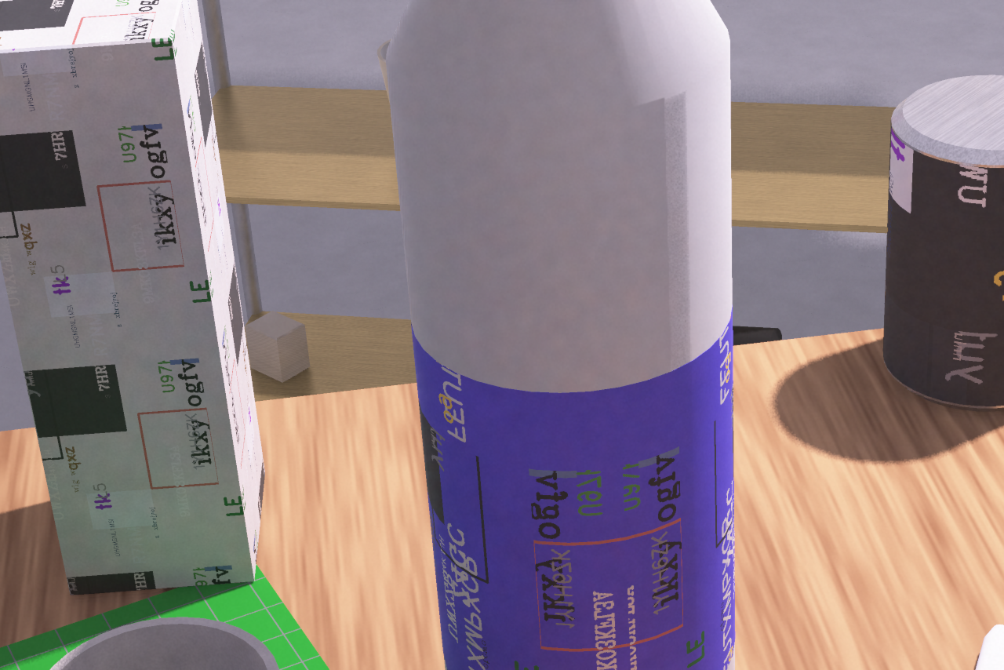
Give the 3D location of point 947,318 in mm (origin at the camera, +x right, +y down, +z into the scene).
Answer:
(166, -6, 781)

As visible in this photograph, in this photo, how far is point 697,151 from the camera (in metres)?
0.521

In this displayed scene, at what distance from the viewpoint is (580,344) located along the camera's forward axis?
531 mm

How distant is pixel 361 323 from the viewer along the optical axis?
2071 millimetres

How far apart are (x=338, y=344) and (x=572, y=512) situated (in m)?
1.493

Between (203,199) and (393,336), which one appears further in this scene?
(393,336)

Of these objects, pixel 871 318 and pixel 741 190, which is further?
pixel 871 318

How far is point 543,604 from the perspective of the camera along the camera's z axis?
1.886ft

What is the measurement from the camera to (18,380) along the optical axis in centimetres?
251.1

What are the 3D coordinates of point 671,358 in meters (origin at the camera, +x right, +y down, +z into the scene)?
(0.044, 0.006, 0.543)

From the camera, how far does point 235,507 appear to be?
2.354 feet

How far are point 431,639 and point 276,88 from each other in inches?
52.07

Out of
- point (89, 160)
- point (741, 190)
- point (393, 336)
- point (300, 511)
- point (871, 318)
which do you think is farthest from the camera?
point (871, 318)

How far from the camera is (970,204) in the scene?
753 mm

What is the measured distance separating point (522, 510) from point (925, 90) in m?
0.310

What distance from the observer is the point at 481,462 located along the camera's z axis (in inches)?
22.04

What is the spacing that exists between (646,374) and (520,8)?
0.102m

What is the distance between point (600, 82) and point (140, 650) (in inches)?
8.12

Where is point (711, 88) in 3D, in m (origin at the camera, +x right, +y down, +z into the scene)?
(0.052, -0.061, 0.519)

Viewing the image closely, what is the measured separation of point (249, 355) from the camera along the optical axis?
78.74 inches

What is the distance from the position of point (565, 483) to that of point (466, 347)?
45 millimetres

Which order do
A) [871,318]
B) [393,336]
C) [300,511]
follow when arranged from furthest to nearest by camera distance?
[871,318]
[393,336]
[300,511]
